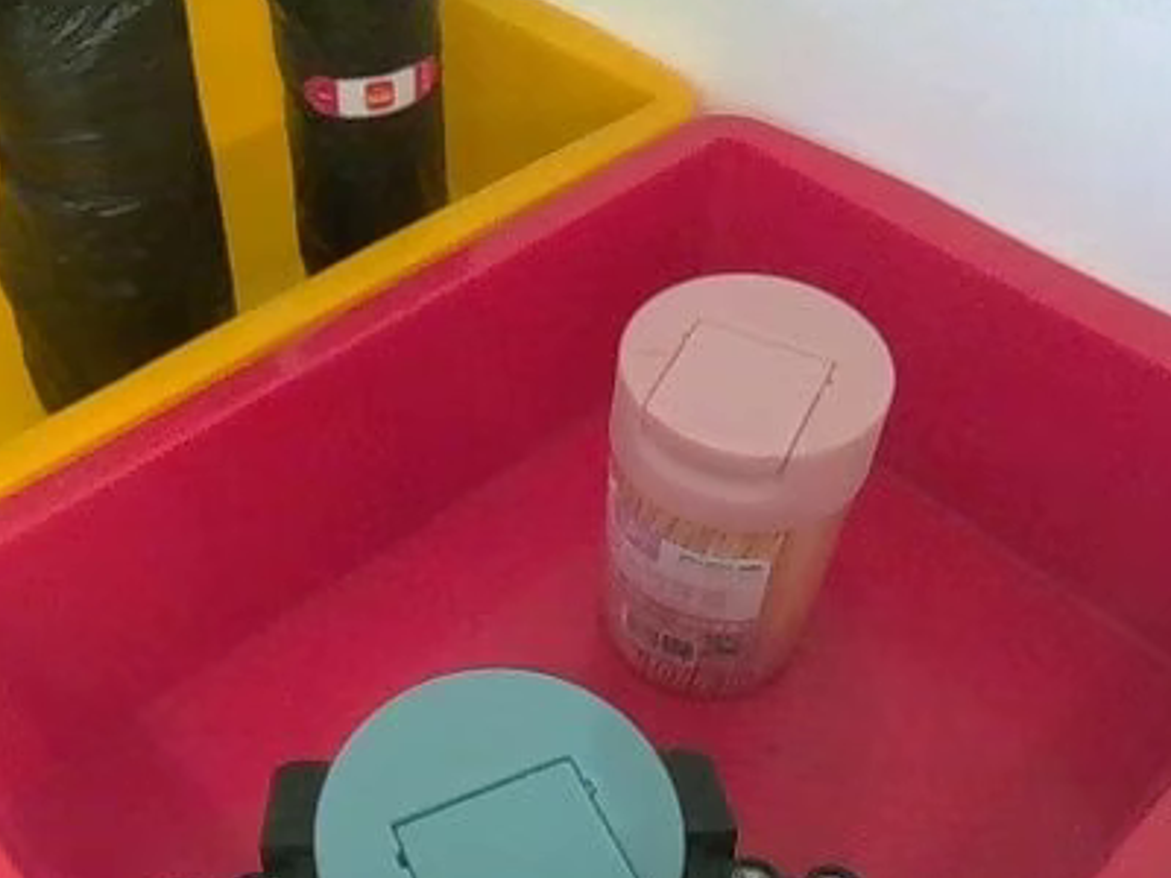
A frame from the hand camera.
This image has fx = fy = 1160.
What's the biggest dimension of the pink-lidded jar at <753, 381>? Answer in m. 0.089 metres
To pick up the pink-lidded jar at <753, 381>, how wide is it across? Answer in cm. 4.4 centimetres
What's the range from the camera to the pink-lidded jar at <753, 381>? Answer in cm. 20.6 centimetres
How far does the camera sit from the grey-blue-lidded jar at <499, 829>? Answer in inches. 5.7 inches
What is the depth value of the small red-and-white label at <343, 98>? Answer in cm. 28.8 centimetres
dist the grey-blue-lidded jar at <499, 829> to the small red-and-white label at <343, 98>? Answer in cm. 20.8 centimetres
